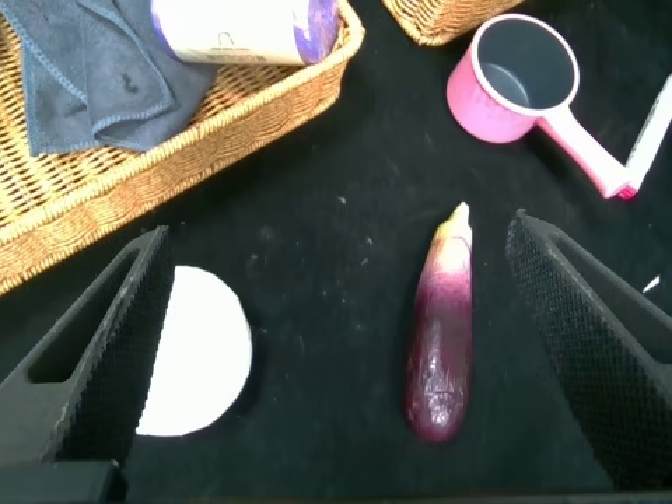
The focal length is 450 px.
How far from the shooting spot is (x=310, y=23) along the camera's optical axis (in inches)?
10.52

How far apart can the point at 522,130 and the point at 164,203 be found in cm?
27.8

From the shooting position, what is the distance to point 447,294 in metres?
0.299

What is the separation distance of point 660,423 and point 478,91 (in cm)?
30.3

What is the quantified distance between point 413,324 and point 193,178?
0.180 meters

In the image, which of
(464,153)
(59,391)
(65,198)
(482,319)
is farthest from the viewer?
(464,153)

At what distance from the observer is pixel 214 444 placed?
279 millimetres

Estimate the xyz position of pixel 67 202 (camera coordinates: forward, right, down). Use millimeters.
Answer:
(236, -147, -27)

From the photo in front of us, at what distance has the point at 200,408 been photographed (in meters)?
0.273

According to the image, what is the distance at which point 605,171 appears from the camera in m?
0.326

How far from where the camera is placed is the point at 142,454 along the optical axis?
0.269 metres

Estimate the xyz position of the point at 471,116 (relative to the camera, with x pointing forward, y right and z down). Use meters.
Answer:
(0.363, 0.106, -0.106)

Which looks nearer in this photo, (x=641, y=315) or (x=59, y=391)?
(x=59, y=391)

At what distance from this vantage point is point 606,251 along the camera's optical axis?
0.380 m

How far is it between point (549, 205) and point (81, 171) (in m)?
0.356

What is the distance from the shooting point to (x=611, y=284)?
0.097 meters

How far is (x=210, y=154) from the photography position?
0.960 ft

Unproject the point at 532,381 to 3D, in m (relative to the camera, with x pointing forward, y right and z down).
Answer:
(0.334, 0.140, 0.093)

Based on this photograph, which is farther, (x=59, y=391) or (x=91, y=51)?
(x=91, y=51)

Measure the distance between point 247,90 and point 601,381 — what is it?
31.2 centimetres

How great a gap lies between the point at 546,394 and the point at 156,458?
270 mm

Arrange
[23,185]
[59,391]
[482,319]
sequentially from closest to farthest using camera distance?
[59,391] → [23,185] → [482,319]

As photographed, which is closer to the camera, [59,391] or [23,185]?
[59,391]
